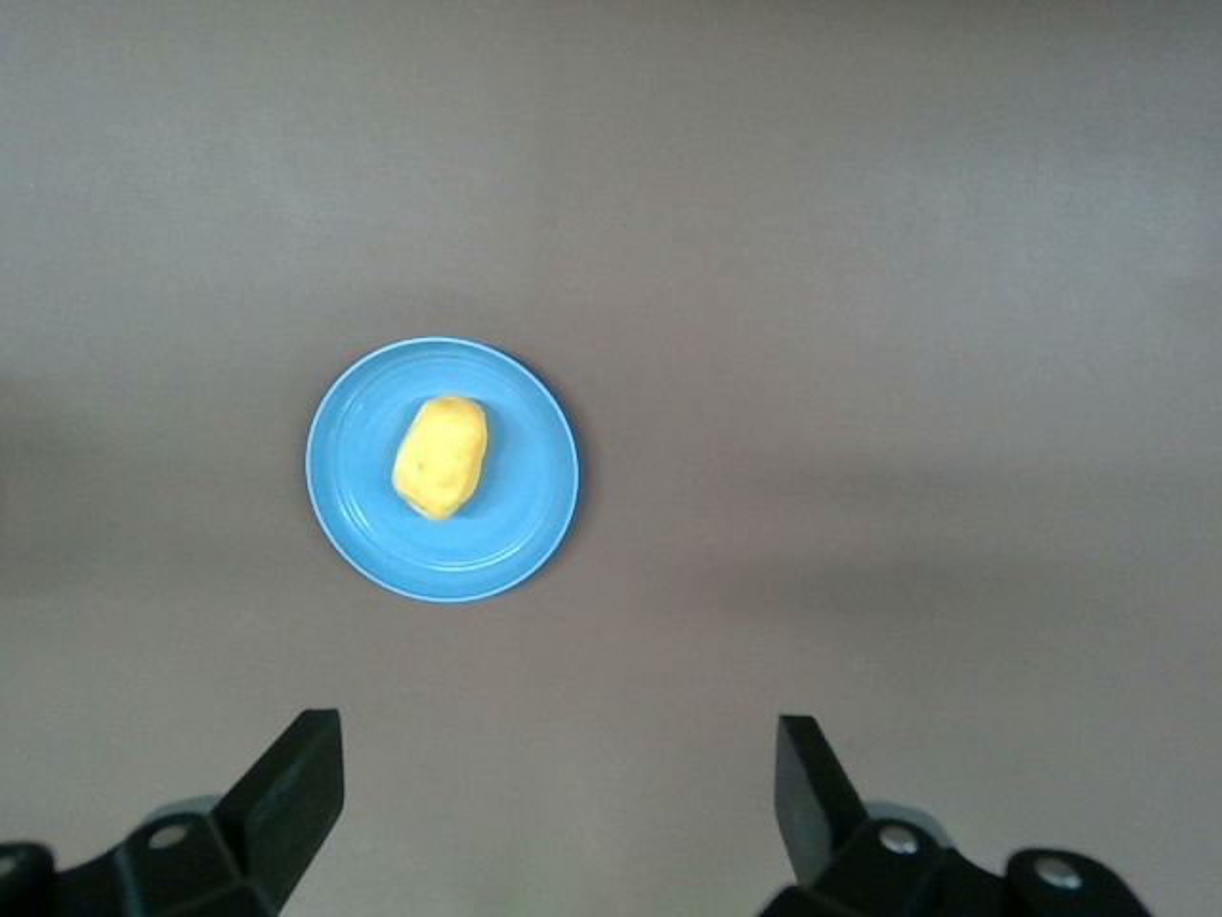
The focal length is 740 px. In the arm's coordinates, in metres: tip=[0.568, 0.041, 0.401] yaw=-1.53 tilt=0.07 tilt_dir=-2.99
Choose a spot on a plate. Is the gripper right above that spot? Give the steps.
Plate: pixel (472, 554)
Where the gripper would land: (591, 443)
Offset right in the picture ≈ -0.093 m
Offset up in the picture ≈ -0.085 m
Picture right, in the arm's axes = (cos(yaw), sin(yaw)) = (cos(-1.53), sin(-1.53)) = (0.041, -0.999)
Picture up, in the arm's axes = (-sin(yaw), cos(yaw)) = (0.999, 0.041)
Move = offset right · picture right + offset up · picture up = -0.093 · (0.041, -0.999) + (-0.085) · (0.999, 0.041) = (-0.089, 0.089) m
Target = tip + move = (0.568, 0.041) + (-0.089, 0.089) = (0.479, 0.130) m
Distance to move = √((-0.089)² + 0.089²) = 0.126 m
Lined up (within 0.02 m)? 0.126 ≥ 0.02, so no
